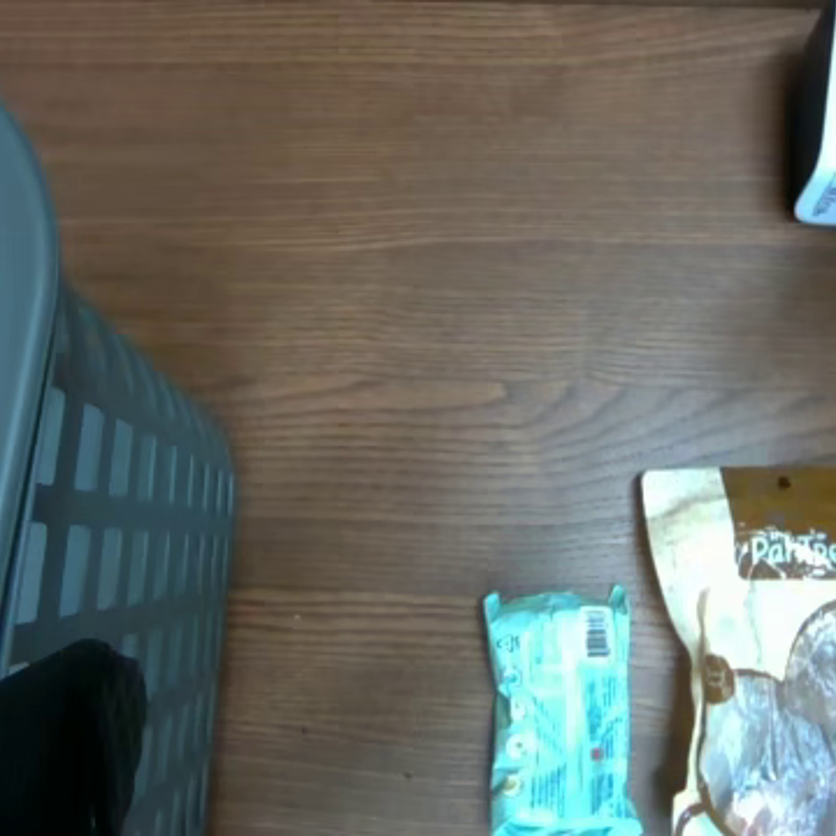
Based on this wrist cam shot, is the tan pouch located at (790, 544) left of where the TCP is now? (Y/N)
N
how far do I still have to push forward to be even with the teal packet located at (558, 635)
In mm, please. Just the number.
235
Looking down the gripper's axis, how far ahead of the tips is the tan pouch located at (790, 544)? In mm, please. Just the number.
252
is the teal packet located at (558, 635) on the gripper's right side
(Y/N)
Y
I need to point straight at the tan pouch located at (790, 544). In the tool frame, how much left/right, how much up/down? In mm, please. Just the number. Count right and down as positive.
[155, 157]
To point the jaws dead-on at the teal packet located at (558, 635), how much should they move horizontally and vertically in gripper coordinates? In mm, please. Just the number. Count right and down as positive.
[35, 202]
